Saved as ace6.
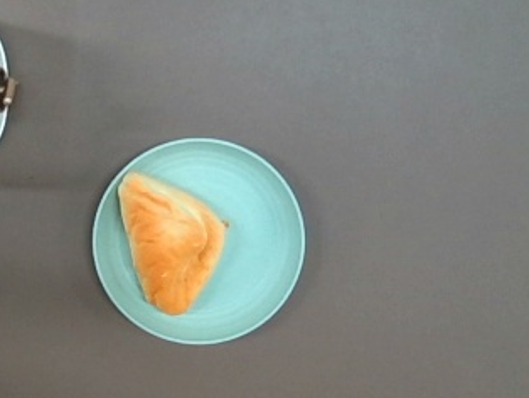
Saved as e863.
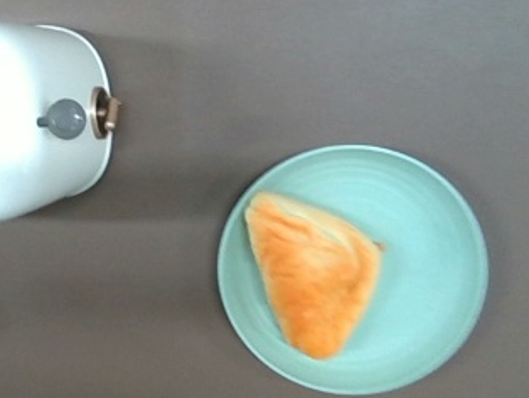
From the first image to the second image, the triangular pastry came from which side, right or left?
Left.
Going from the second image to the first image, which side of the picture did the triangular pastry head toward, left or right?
Left.
